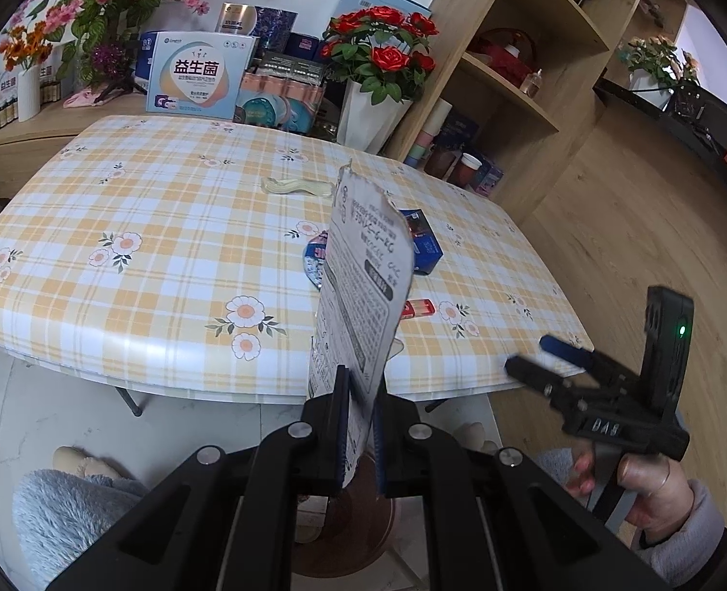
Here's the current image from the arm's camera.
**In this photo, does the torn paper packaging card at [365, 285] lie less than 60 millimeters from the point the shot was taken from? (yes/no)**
No

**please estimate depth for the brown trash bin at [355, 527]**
475 millimeters

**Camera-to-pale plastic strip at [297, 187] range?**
435 millimeters

